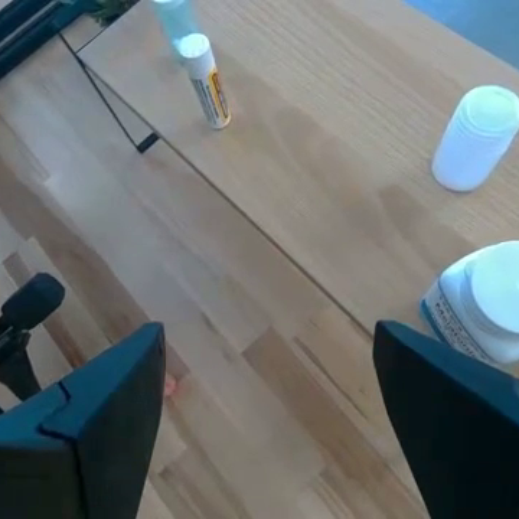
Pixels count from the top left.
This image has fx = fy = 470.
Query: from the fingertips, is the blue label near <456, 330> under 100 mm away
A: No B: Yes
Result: A
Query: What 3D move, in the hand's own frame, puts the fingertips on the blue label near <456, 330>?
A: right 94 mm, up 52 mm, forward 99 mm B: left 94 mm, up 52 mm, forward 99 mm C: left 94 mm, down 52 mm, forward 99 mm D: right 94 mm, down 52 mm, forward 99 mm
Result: D
